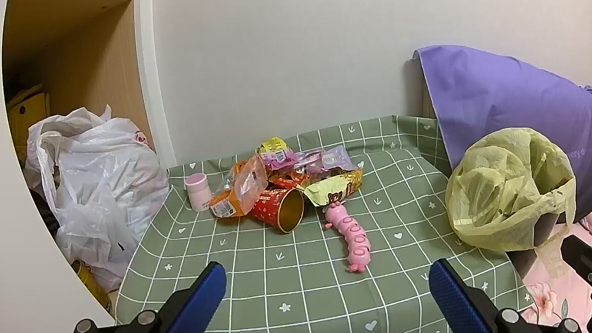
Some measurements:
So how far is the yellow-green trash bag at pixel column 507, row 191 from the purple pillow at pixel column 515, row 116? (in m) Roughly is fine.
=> ~0.33 meters
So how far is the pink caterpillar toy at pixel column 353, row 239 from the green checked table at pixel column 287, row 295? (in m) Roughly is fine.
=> ~0.13 meters
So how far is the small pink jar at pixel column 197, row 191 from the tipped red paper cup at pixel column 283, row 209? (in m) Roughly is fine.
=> ~0.19 meters
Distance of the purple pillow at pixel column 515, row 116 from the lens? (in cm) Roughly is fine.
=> ~48 centimeters
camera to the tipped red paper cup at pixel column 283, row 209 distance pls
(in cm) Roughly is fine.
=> ~41 centimeters
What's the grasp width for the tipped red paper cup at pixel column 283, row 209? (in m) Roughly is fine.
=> ~0.08 meters
